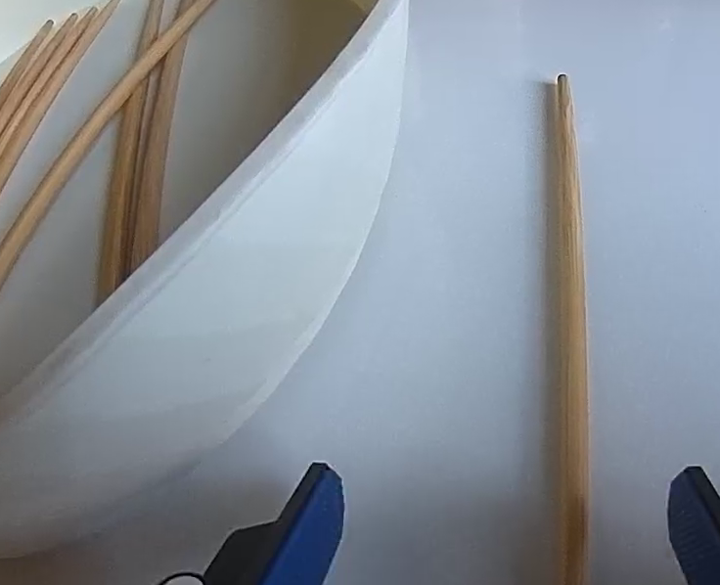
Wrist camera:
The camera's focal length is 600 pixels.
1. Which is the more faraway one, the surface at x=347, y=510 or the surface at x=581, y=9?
The surface at x=581, y=9, I'd say.
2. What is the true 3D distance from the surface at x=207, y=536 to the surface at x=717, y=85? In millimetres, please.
The distance is about 236 mm.
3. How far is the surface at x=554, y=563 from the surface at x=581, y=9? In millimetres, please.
That's roughly 228 mm.
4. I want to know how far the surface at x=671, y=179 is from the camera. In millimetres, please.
The camera is 175 mm from the surface at x=671, y=179.
